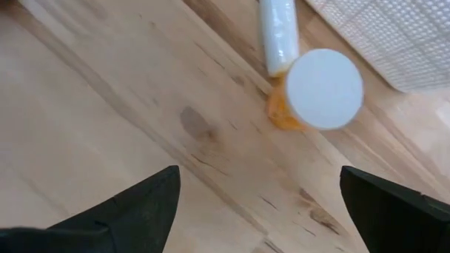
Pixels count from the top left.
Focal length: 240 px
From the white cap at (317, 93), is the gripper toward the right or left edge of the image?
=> Left.
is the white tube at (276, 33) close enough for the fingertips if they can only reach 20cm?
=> Yes.
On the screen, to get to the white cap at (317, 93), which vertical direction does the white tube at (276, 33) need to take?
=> Down.
